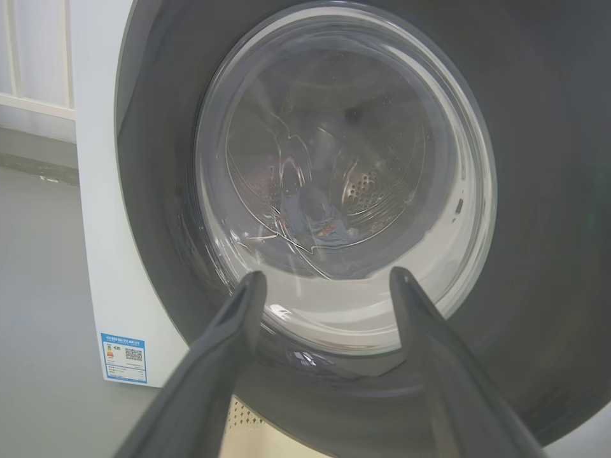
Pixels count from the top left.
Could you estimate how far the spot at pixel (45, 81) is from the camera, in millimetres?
942 mm
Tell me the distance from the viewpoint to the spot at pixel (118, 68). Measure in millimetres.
313 mm
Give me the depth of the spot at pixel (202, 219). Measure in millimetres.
376 mm
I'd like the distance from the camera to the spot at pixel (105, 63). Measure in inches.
12.4 in
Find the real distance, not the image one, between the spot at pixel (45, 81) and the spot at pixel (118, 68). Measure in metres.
0.907 m
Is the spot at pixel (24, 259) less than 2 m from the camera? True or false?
true
